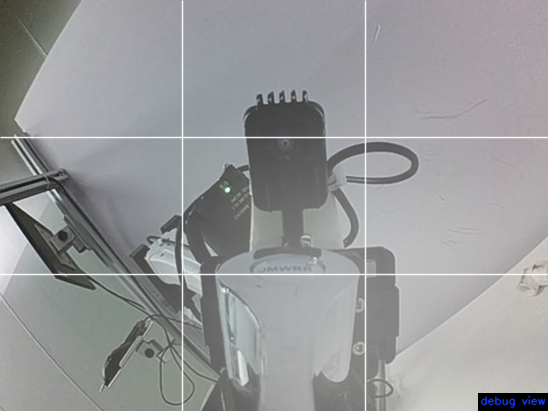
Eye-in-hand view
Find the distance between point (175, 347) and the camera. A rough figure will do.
roughly 0.86 m

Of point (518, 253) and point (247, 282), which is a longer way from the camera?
point (518, 253)

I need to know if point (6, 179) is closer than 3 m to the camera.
yes

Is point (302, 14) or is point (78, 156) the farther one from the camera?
point (78, 156)

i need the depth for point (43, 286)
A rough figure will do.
roughly 1.41 m

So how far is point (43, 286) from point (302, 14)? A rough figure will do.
roughly 1.49 m

